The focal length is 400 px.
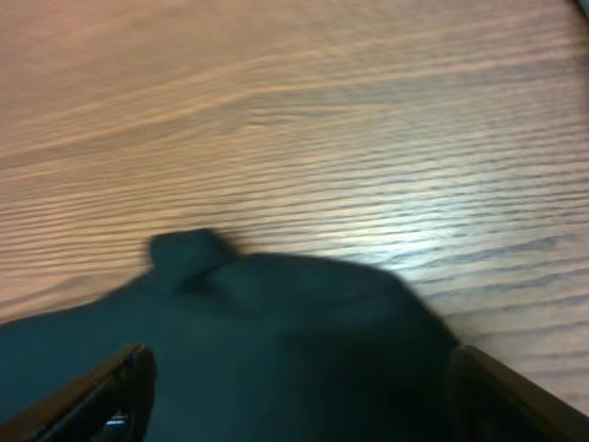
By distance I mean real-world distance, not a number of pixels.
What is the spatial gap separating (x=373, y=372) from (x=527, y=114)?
0.149 meters

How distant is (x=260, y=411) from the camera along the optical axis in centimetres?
20.4

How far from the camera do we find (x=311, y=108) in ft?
0.761

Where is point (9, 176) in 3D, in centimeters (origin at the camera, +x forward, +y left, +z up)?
(29.1, 20.9, 3.3)

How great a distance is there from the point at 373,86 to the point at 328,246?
0.308 feet

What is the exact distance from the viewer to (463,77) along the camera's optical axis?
21.0 centimetres

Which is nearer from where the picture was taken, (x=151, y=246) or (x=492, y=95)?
(x=492, y=95)

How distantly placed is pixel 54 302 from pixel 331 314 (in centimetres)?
18.3

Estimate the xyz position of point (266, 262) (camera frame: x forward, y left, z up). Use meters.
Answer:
(0.217, 0.015, -0.022)

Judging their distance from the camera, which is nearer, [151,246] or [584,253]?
[584,253]

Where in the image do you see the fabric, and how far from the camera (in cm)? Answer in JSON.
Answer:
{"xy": [277, 332], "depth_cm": 20.6}

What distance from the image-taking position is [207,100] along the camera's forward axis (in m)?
0.254

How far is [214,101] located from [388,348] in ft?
0.584

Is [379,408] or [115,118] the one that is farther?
[115,118]

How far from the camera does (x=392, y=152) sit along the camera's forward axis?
0.213 meters

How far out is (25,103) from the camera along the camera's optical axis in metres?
0.301

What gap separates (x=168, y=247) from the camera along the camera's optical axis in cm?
23.3

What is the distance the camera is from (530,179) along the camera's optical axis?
0.624 ft
